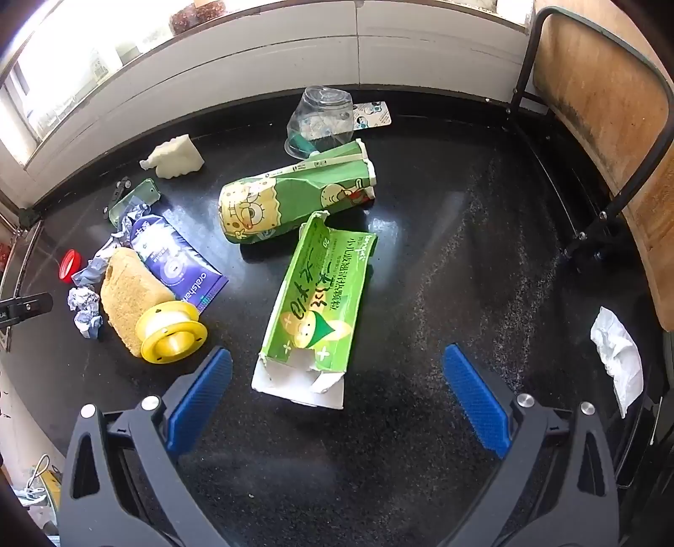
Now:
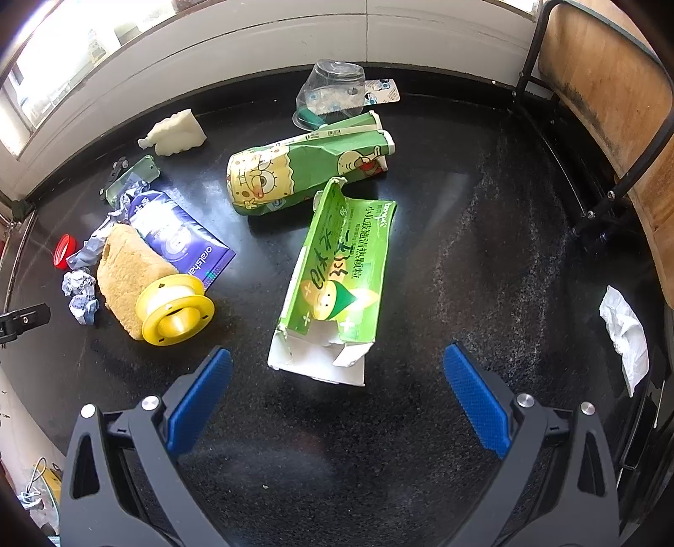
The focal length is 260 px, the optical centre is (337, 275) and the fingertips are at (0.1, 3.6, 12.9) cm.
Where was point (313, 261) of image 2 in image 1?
[293, 294]
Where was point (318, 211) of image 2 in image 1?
[299, 246]
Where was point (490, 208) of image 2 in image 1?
[477, 234]
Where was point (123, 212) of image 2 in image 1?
[125, 234]
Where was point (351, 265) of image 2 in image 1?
[330, 296]
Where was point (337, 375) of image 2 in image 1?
[316, 398]
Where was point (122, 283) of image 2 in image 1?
[124, 305]
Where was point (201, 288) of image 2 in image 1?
[195, 313]
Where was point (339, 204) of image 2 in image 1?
[322, 236]
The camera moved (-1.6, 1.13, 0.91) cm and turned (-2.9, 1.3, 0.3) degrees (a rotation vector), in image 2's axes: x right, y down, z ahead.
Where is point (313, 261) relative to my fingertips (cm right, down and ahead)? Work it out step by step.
Match in image 1: (293, 294)
Lens distortion: small
Corrected for the turn = (293, 294) rotated by (2.9, -1.3, -0.3) degrees = (287, 281)
Parallax in x = 287 - 313 = -26 px
Pixels from centre = 287 - 337 = -50 px
Depth = (focal length * move right - pixels from centre * move ahead) / parallax = (260 * (-1.6) - (-50) * 0.91) / (-26) = (-416 - (-45.5)) / (-26) = -370.5 / (-26) = 14.2 cm
Right of the camera = (x - centre x) * depth / focal length = (313 - 337) * 14.2 / 260 = -1.3 cm
Down from the camera = (y - centre y) * depth / focal length = (261 - 275) * 14.2 / 260 = -0.8 cm
Offset = (right, down, depth) - fingertips = (-1.3, -0.8, 14.2) - (0.1, 3.6, 12.9) = (-1.4, -4.4, 1.3) cm
Is that point where the fingertips would close? no
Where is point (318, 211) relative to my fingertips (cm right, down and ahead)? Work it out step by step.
Match in image 1: (299, 246)
Lens distortion: small
Corrected for the turn = (299, 246) rotated by (2.9, -1.3, -0.3) degrees = (292, 233)
Parallax in x = 292 - 318 = -26 px
Pixels from centre = 292 - 337 = -45 px
Depth = (focal length * move right - pixels from centre * move ahead) / parallax = (260 * (-1.6) - (-45) * 0.91) / (-26) = (-416 - (-40.95)) / (-26) = -375.05 / (-26) = 14.4 cm
Right of the camera ~ -1.1 cm
Down from the camera ~ -3.7 cm
Offset = (right, down, depth) - fingertips = (-1.1, -3.7, 14.4) - (0.1, 3.6, 12.9) = (-1.2, -7.3, 1.5) cm
Is that point where the fingertips would close? no
